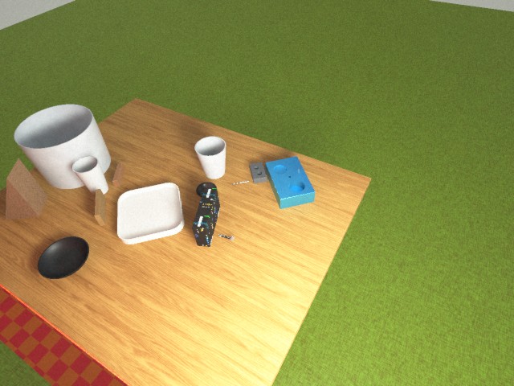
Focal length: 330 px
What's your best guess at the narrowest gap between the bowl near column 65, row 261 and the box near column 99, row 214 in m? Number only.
0.060
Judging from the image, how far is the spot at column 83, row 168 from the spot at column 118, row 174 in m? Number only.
0.096
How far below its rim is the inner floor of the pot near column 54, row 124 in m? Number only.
0.158
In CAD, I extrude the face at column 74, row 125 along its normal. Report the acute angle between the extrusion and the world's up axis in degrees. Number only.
88
